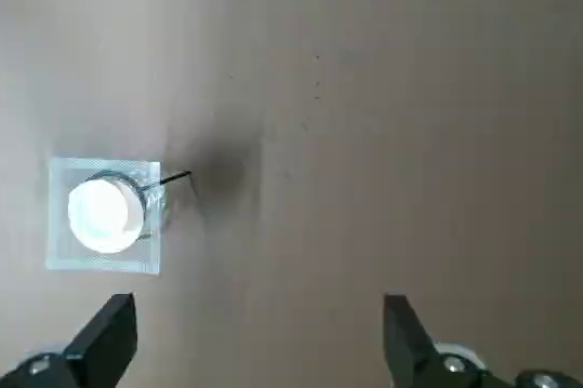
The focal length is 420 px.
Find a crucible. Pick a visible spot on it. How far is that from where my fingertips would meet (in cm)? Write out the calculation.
Where the fingertips would meet: at (262, 299), depth ≈ 15.6 cm
Crucible: at (104, 212), depth ≈ 45.2 cm
Forward = object depth - fingertip depth = 45.2 - 15.6 = 29.6 cm
Right of the fingertips ≈ -18.8 cm
Down from the fingertips ≈ 1.0 cm
Straight-line distance = sqrt(forward^2 + right^2 + down^2) = sqrt(29.6^2 + (-18.8)^2 + 1.0^2) = 35.1 cm
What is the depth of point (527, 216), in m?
0.588
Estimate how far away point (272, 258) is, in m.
0.597
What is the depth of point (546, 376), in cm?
9.0
